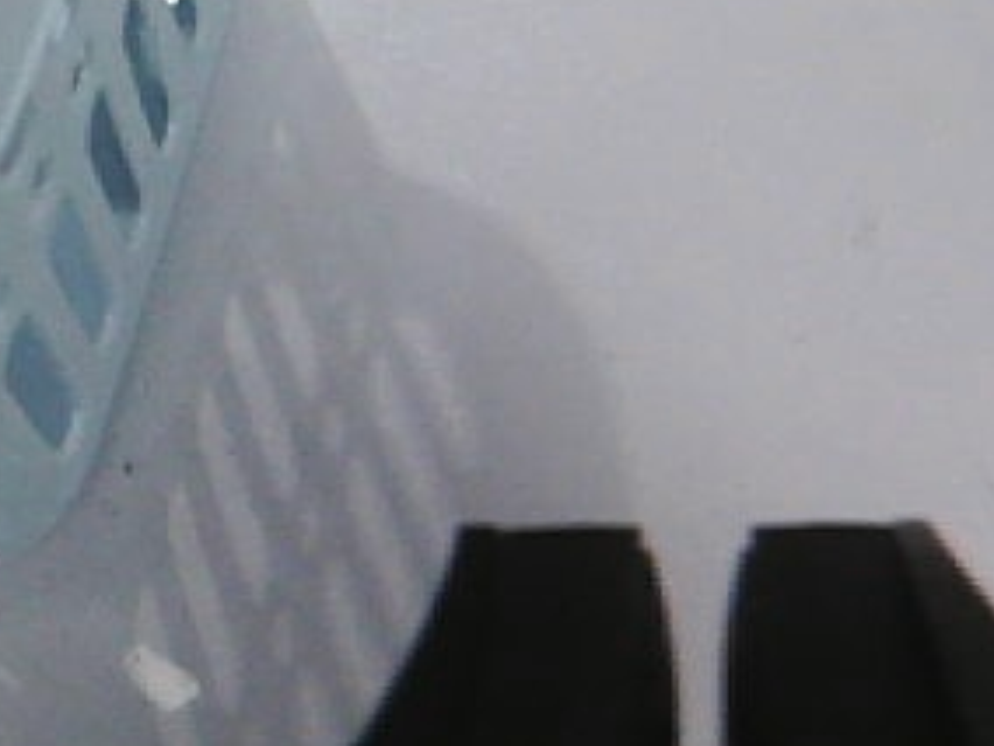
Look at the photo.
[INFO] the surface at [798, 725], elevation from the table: 226 mm
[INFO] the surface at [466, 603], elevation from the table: 218 mm
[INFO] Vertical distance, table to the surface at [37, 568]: 0 mm
